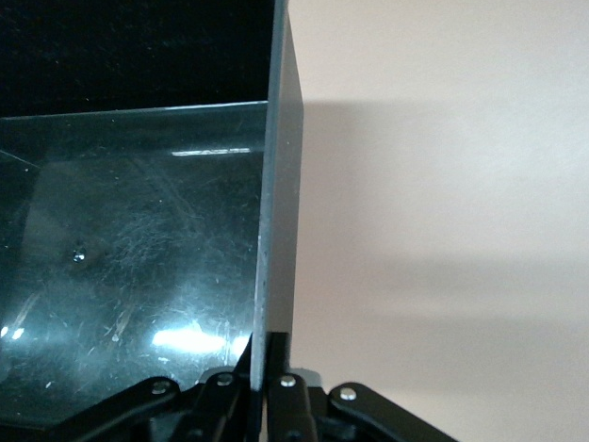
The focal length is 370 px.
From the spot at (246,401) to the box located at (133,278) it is 0.156m.
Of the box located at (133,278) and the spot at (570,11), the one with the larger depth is the spot at (570,11).
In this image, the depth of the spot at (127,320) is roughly 0.237m.
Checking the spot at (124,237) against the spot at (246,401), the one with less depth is the spot at (246,401).
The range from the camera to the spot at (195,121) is 0.257m.
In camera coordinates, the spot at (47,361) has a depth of 0.240m.
